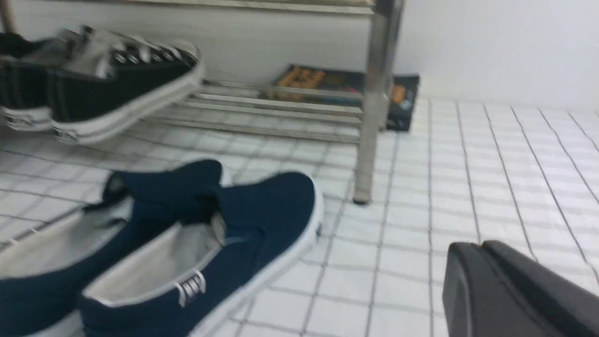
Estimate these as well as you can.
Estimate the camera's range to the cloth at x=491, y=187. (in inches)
It's 21.4in away.
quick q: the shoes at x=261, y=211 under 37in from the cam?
yes
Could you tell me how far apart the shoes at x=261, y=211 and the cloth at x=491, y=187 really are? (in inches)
roughly 12.4in
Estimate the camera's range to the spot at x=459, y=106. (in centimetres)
Around 79.8cm.
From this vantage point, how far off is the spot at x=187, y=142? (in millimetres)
Roughly 639mm.
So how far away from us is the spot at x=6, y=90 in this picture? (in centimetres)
Maybe 48.7cm.
